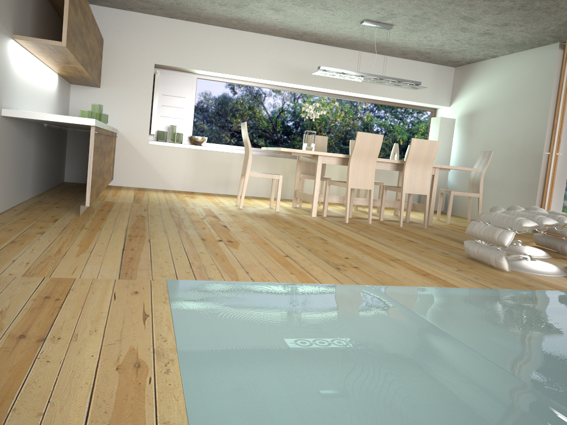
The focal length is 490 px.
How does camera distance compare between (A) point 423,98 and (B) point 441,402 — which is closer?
(B) point 441,402

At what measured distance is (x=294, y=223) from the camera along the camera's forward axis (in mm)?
4980

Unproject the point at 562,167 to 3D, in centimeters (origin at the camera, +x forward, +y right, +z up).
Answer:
(642, 365, 40)

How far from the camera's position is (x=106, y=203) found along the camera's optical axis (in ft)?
16.3

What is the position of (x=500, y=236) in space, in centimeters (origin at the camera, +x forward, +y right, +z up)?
(352, 155, -27)

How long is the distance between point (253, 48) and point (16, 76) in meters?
3.98

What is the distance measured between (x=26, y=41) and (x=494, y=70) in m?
6.27

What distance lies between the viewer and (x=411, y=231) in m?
5.34

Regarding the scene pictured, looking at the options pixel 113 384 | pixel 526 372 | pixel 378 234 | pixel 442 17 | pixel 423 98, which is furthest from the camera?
pixel 423 98

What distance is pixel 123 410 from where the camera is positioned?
1205 mm

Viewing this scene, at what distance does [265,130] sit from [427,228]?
10.8 feet

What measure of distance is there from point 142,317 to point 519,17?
5.35 meters

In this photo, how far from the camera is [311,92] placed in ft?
26.5

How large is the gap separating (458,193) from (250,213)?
2.90 metres

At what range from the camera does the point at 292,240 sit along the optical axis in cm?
391

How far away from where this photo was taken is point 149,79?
700 centimetres

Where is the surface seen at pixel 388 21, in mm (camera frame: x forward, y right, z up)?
(6057, 1295, 2179)

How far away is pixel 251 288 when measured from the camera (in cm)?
241

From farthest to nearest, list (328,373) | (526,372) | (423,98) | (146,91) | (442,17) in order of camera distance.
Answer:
(423,98) → (146,91) → (442,17) → (526,372) → (328,373)

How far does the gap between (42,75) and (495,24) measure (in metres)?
5.03

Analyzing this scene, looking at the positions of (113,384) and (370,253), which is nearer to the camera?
(113,384)

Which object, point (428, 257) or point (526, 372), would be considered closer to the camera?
point (526, 372)

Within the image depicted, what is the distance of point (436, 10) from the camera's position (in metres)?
5.46
